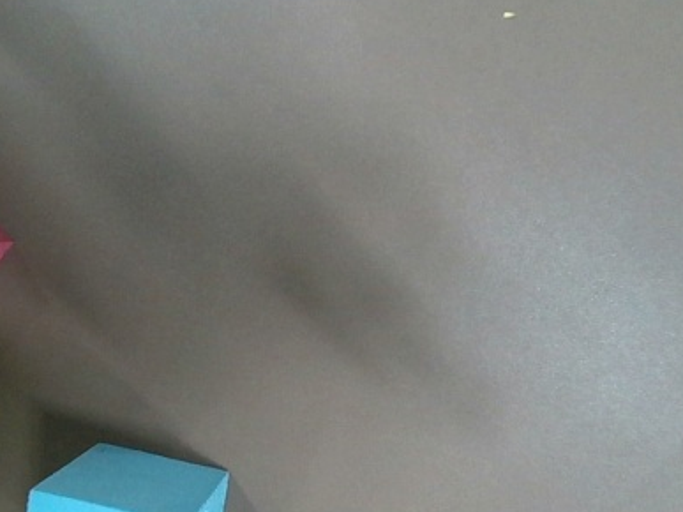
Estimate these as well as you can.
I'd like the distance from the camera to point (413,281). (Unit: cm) Approximately 28.3 cm.
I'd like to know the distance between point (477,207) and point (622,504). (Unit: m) I get 0.141 m.
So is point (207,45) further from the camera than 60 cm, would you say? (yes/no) no
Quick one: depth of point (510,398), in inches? Approximately 11.1 in.
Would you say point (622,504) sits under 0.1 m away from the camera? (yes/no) no
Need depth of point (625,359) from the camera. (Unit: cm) It's roughly 27.5 cm from the lens.
